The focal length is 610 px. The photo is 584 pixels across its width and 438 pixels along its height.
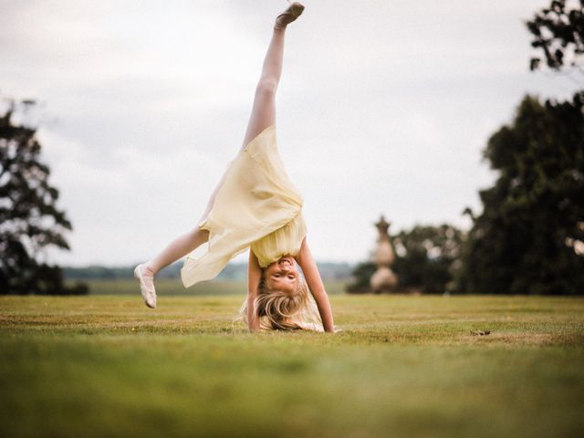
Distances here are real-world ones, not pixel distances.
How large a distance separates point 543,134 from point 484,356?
866 inches

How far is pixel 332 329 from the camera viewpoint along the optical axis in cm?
600

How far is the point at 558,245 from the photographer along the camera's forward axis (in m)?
28.1

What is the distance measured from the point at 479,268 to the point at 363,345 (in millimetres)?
29174

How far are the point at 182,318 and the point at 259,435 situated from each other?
5.87m

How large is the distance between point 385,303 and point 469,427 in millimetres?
13030

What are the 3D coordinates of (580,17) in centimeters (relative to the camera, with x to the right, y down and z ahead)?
(540, -376, 1150)

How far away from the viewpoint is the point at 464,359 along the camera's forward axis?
3.55 m

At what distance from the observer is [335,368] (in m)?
2.97

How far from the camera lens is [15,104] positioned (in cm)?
3011

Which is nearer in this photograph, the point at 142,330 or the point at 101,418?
the point at 101,418

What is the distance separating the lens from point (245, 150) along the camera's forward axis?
6.32m

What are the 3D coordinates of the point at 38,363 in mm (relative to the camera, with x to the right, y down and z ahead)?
(-1222, 698, 2967)

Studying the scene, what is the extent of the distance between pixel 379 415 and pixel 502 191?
31409 millimetres

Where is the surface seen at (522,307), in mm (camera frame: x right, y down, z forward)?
(4480, 1712, 11953)

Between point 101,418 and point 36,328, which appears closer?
point 101,418

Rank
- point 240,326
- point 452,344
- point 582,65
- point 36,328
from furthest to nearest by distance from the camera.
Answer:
point 582,65 → point 240,326 → point 36,328 → point 452,344

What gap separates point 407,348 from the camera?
4133 mm

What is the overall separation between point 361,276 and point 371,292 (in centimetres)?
2764

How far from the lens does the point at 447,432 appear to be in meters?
2.01

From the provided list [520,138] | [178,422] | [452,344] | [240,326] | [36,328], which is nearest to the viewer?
[178,422]

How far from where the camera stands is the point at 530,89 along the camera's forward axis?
30.3 metres
